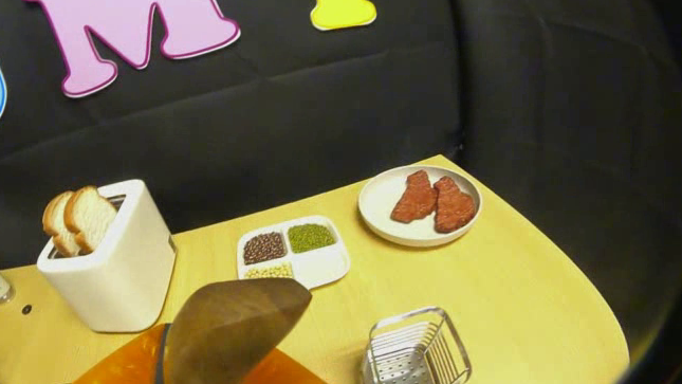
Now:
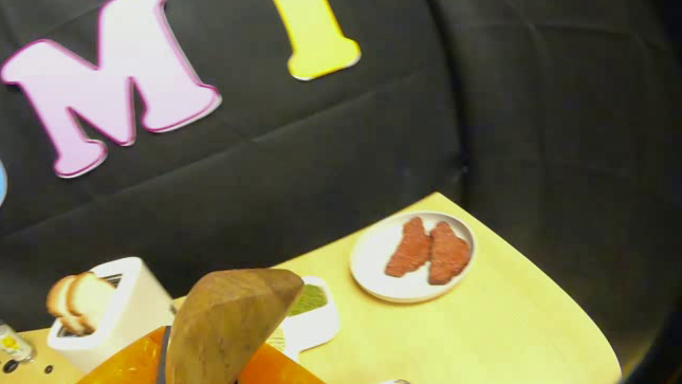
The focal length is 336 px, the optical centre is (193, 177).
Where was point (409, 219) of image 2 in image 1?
[414, 171]
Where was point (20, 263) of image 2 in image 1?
[9, 193]
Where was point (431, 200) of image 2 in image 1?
[435, 159]
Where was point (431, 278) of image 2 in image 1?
[438, 226]
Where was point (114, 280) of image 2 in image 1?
[116, 202]
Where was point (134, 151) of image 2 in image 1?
[147, 75]
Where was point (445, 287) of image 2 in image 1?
[452, 235]
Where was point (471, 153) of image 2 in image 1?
[470, 128]
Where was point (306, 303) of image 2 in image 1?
[313, 240]
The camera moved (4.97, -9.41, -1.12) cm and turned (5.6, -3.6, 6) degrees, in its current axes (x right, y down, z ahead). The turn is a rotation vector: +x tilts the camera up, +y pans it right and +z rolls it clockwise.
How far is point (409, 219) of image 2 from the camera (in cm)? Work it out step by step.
In image 1: (414, 171)
Lens distortion: too large to triangulate
Depth by eye ≈ 53.7 cm
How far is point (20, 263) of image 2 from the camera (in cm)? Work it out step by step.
In image 1: (9, 193)
Lens distortion: too large to triangulate
Depth by eye ≈ 77.4 cm
